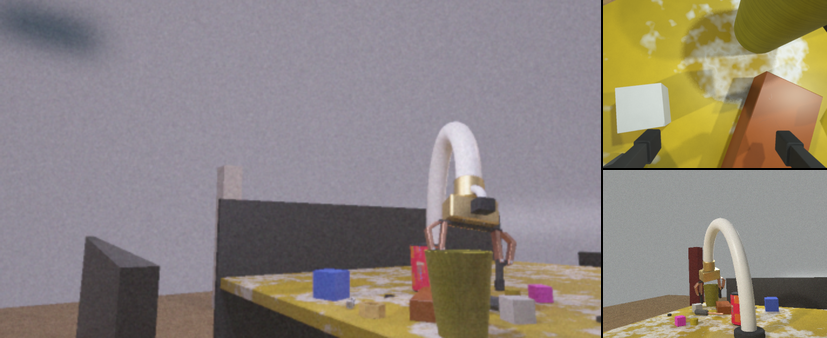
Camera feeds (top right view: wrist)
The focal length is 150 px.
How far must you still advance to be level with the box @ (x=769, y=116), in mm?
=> ~30 mm.
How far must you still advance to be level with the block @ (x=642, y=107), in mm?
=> ~11 mm.
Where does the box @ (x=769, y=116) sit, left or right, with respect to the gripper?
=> Right.
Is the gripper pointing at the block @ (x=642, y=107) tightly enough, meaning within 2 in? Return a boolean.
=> False
